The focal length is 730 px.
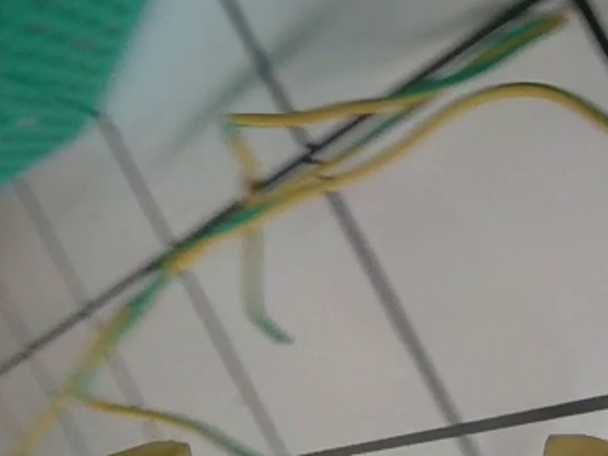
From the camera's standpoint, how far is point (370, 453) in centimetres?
26.4

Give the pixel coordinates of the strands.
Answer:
[315, 185]

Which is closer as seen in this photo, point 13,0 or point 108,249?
point 13,0

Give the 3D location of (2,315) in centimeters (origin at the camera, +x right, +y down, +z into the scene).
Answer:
(-18.8, 5.5, 46.6)

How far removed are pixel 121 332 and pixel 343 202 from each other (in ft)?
0.582

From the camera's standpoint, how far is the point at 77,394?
42.9 centimetres

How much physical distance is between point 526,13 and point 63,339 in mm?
331

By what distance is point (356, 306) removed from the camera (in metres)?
0.243

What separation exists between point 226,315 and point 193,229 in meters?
0.038

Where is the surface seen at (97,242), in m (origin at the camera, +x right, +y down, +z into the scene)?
(-0.097, 0.007, 0.348)

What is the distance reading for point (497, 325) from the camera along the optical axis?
0.205 m

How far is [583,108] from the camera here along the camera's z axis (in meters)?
0.165

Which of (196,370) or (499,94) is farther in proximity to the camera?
(196,370)

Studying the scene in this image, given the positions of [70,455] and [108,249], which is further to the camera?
[70,455]

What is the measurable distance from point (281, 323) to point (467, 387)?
0.264ft

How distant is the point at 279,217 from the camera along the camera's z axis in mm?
253

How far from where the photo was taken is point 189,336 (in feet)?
1.057

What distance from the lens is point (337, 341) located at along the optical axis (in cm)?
25.5
